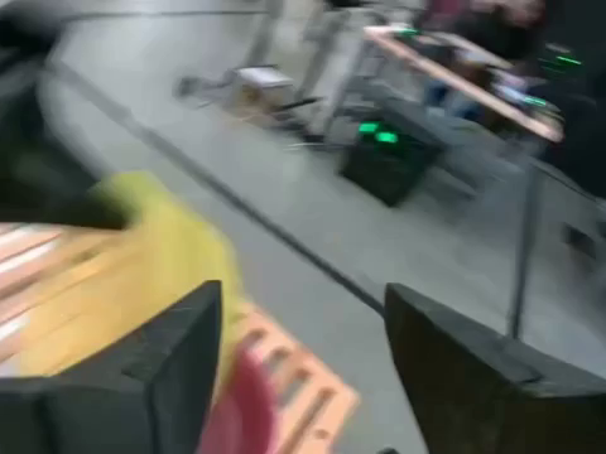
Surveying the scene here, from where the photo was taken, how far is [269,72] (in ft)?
11.09

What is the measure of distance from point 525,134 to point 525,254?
93.1 cm

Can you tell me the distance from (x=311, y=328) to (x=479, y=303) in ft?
3.87

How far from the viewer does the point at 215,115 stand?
2931mm

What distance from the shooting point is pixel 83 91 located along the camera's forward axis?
2513mm

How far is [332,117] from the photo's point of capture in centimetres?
318.7

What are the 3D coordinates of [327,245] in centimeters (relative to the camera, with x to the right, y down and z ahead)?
(13.1, 10.0, 227.5)

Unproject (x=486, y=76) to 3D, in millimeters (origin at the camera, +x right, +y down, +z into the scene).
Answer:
(1206, -998, 2787)

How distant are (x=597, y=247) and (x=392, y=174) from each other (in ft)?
6.04

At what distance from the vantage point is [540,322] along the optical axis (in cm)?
253.6

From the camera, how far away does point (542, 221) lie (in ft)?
12.45

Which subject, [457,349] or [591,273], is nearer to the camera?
[457,349]

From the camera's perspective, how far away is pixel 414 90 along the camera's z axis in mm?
3351

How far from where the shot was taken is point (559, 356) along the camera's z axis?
235.5cm

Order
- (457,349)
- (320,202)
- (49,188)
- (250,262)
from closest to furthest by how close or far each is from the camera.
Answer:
(457,349) < (49,188) < (250,262) < (320,202)

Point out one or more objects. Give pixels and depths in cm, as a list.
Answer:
- yellow bowl (155, 252): 18.7 cm

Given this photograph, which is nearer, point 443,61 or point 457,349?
point 457,349

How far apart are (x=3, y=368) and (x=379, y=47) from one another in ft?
10.24
